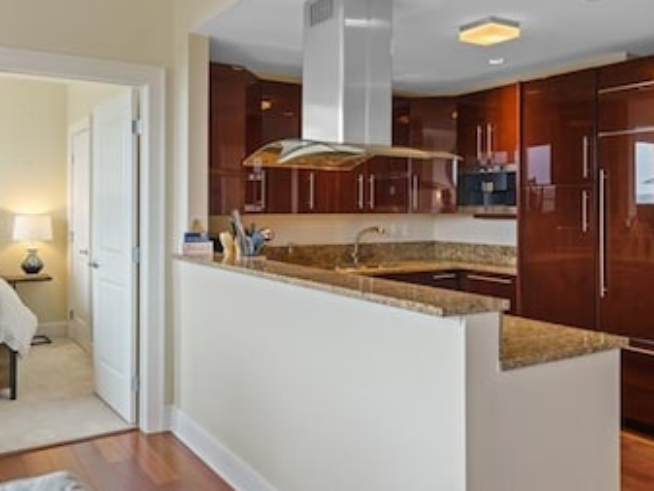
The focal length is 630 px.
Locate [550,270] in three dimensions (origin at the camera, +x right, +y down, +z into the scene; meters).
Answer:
(1.54, 0.17, 4.47)

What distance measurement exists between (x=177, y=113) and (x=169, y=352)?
4.80ft

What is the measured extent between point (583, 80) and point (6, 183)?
5.43 m

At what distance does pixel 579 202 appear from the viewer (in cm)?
425

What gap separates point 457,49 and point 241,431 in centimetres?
271

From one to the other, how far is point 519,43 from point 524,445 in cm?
279

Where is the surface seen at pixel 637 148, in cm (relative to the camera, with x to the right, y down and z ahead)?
(187, -59, 388)

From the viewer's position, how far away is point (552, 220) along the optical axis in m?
4.43

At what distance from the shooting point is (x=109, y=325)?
427cm

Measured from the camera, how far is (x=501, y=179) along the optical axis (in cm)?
498

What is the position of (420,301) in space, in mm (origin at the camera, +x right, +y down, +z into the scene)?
(293, 175, 2031)

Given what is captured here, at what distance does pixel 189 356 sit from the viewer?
373 cm

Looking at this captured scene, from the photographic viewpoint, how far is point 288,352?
2761mm

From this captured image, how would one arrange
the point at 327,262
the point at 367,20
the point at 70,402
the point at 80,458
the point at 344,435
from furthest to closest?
the point at 327,262
the point at 70,402
the point at 80,458
the point at 367,20
the point at 344,435

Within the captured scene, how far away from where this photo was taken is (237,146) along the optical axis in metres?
4.23

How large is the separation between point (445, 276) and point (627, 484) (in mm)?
2170

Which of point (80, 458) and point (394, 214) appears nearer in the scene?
point (80, 458)

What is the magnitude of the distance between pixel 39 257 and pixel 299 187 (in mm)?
3282

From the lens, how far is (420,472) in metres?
2.07

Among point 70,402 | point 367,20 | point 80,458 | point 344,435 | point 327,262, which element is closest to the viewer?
point 344,435

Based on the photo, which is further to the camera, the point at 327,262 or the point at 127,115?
the point at 327,262

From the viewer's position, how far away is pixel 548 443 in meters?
2.13

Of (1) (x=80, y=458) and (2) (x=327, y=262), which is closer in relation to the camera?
(1) (x=80, y=458)
